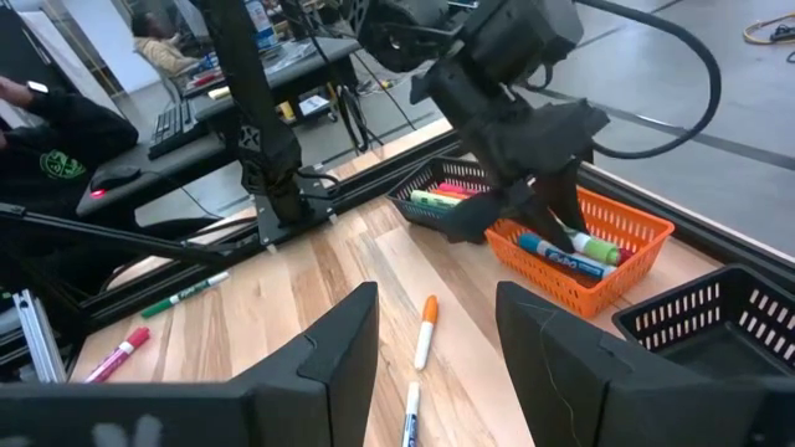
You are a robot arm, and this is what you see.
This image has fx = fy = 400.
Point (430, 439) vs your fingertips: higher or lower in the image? lower
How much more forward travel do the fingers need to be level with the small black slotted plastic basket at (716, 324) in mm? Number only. 178
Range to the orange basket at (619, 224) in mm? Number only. 405
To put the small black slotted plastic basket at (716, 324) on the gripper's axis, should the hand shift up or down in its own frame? down
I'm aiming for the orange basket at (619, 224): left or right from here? right
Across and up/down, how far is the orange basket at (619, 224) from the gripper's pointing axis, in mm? right by 212 / down by 86
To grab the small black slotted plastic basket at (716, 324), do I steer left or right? right
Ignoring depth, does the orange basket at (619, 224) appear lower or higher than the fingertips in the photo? higher
